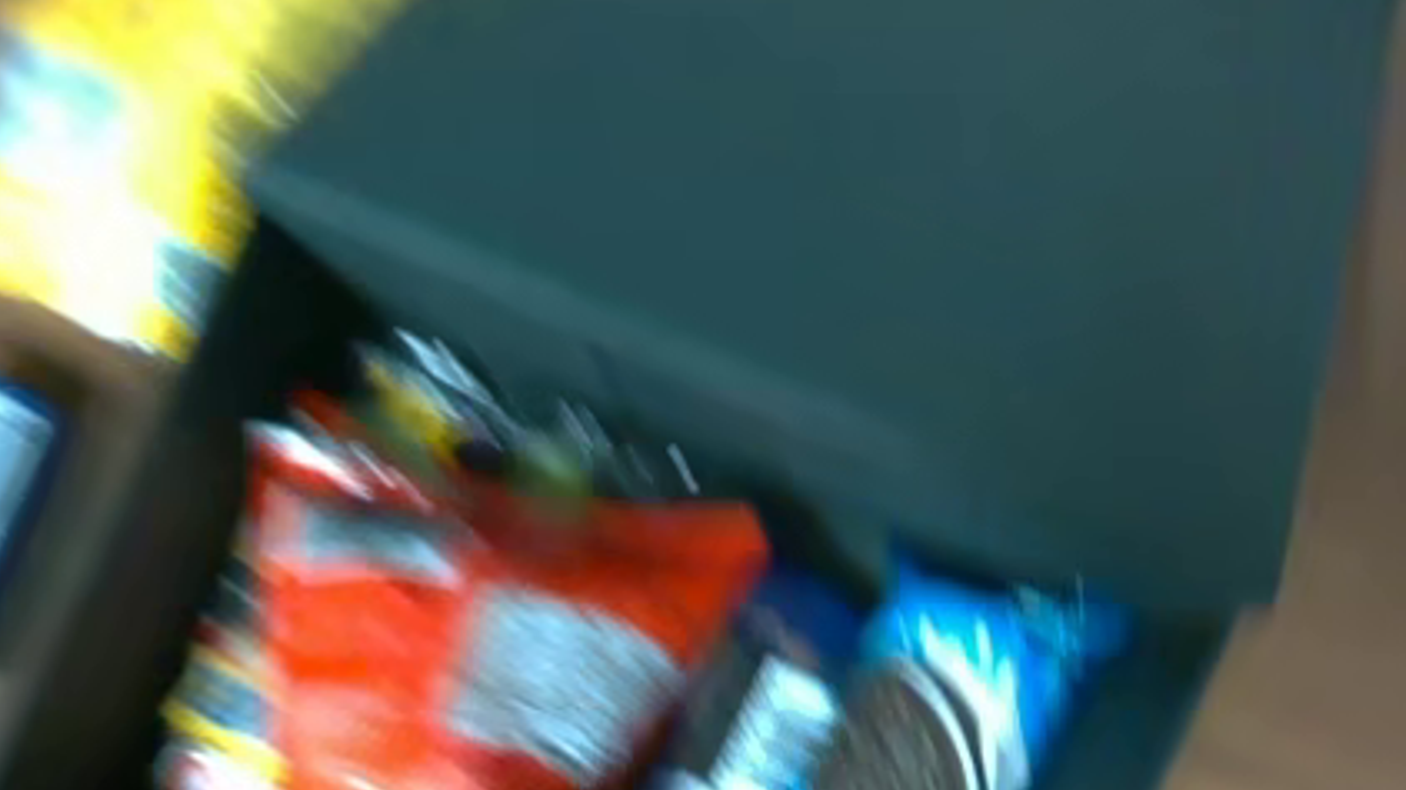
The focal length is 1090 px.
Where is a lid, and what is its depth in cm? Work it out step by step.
Location: (894, 215)
Opposite edges: (311, 110), (1337, 297)
Apparent span = √((1337 - 311)² + (297 - 110)²) = 1043 px
Physical span ≈ 19.6 cm
Depth = focal length · physical span / apparent span = 1090 · 19.6 / 1043 = 20.5 cm
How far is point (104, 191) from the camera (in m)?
0.269
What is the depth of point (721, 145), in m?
0.208
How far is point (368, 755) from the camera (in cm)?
21.2
